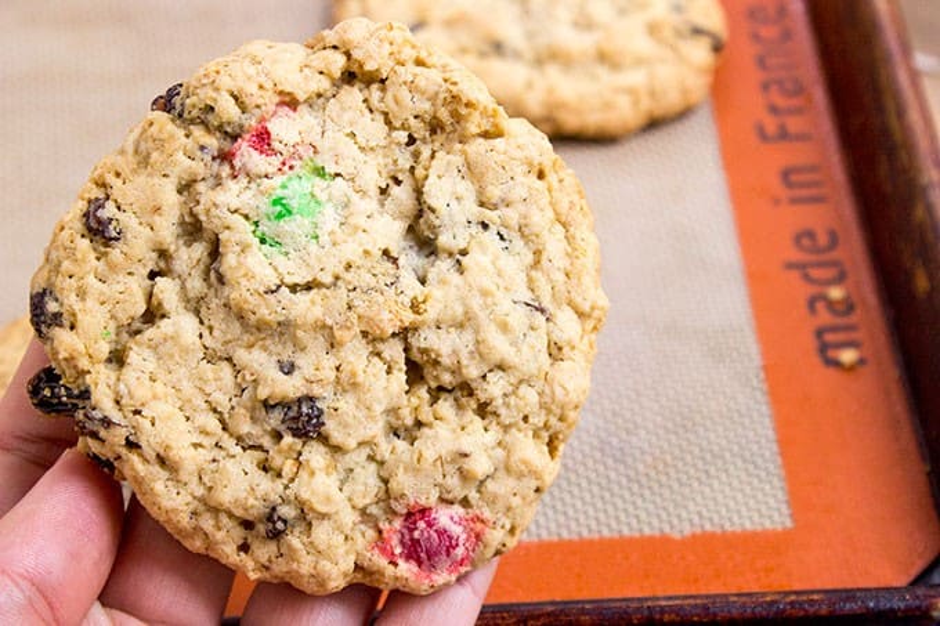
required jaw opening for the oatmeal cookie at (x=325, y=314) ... 0.090 meters
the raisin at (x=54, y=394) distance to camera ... 0.247 meters
